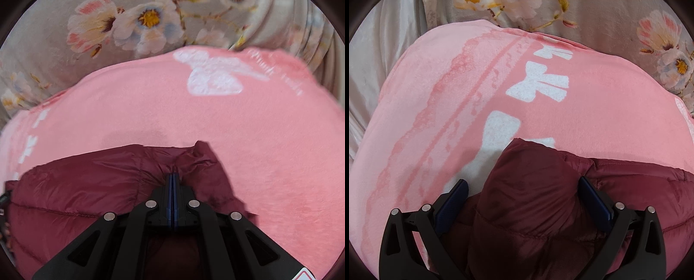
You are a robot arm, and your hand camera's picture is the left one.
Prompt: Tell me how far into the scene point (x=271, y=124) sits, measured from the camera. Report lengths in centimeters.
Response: 17.0 centimeters or so.

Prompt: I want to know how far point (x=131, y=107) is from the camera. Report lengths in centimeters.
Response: 23.5 centimeters.

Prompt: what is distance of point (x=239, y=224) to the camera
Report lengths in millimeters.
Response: 59 millimeters, roughly.

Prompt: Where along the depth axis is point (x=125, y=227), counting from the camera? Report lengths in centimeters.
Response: Looks like 6.4 centimeters.

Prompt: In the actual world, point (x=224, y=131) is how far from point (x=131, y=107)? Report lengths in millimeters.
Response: Straight line: 169 millimeters.

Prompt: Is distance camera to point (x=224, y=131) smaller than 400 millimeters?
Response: Yes

